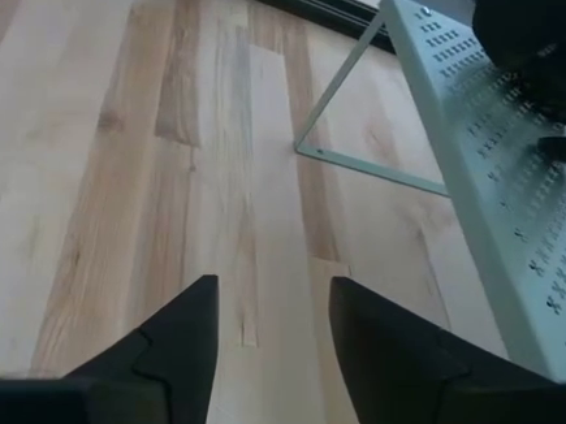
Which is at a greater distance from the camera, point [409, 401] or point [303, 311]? Point [303, 311], by depth.
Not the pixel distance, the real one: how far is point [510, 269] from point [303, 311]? I'd say 0.158 metres.
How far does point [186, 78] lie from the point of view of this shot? Roughly 0.397 metres.
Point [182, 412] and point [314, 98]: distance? I'd say 0.441 metres.
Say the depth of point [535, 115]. I'd say 0.280 metres.
